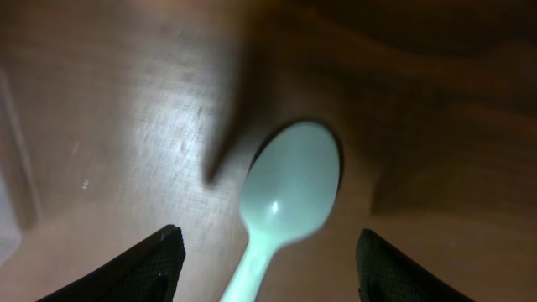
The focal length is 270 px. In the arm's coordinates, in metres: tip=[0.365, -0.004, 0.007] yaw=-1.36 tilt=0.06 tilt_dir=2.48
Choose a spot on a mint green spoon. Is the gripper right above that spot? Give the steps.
Mint green spoon: pixel (289, 189)
Going straight down, the gripper lands at: (267, 225)
Error right in the image: about 0.008 m
Error up in the image: about 0.019 m
Image right, in the arm's axes = (cos(yaw), sin(yaw)) = (cos(-1.36), sin(-1.36)) = (0.209, -0.978)
Image up, in the arm's axes = (-sin(yaw), cos(yaw)) = (0.978, 0.209)
Move = error right * image right + error up * image up = 0.008 * (0.209, -0.978) + 0.019 * (0.978, 0.209) = (0.020, -0.004) m
New position = tip + move = (0.365, -0.004) + (0.020, -0.004) = (0.385, -0.008) m
Distance to move = sqrt(0.020^2 + (-0.004)^2) = 0.02040 m
Lined up (within 0.02 m)? 0.02040 >= 0.02, so no
